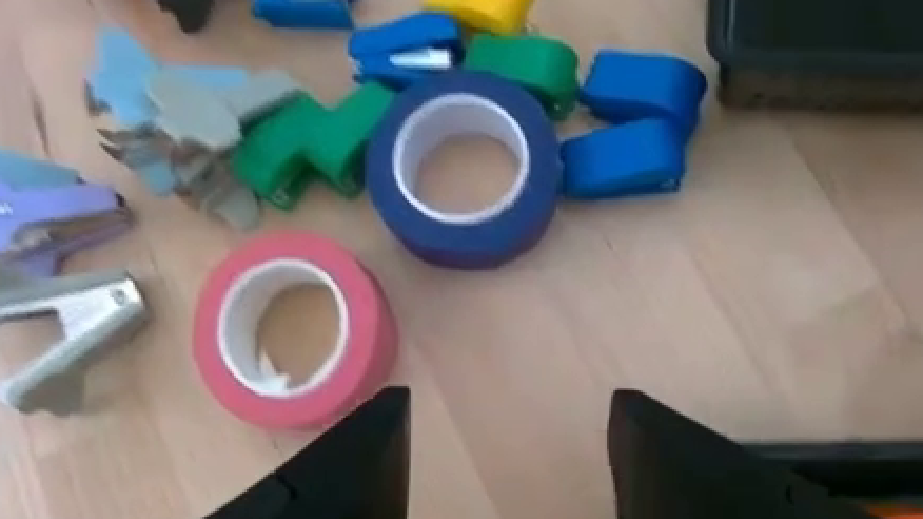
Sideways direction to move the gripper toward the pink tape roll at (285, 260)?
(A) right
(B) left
(B)
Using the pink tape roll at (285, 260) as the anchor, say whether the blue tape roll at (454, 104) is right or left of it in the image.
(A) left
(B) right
(B)
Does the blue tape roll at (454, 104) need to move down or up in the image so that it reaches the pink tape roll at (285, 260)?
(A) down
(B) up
(A)
